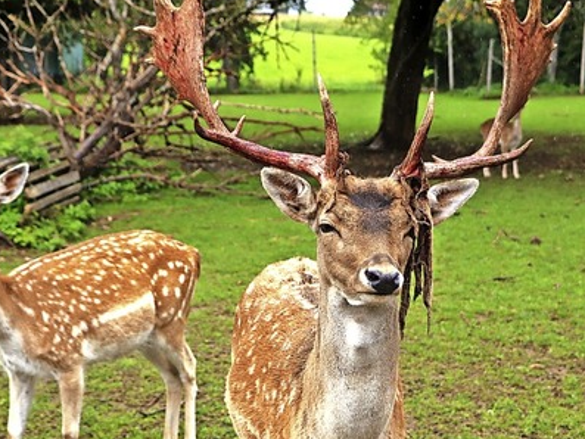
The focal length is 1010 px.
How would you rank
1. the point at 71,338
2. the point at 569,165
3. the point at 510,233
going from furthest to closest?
the point at 569,165 > the point at 510,233 > the point at 71,338

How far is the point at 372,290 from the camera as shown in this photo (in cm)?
299

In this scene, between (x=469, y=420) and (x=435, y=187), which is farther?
(x=469, y=420)

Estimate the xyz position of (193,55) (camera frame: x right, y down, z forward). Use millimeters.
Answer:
(-406, -676, 4164)

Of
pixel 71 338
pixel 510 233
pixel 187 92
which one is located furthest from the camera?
pixel 510 233

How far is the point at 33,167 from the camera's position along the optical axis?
11256 mm

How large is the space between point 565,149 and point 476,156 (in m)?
14.9

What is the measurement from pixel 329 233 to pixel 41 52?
33.2ft

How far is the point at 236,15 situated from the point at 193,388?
7.62 meters

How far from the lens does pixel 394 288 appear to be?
2.95m

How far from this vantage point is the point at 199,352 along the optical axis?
23.5ft

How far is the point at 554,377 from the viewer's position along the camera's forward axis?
261 inches

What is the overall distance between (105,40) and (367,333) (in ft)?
33.7

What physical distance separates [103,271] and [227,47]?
7.82 metres

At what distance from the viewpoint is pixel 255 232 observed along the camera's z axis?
11.1 metres

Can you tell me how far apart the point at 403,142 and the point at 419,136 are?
14.1m

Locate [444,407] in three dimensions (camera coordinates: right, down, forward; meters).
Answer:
(0.91, 1.13, 6.13)

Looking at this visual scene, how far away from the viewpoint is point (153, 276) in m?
5.65

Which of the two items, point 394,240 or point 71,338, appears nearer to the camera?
point 394,240

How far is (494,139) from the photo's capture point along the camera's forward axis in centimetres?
388

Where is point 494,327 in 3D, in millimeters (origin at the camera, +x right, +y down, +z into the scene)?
(1517, 816, 7679)

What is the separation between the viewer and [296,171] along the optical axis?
3595 millimetres
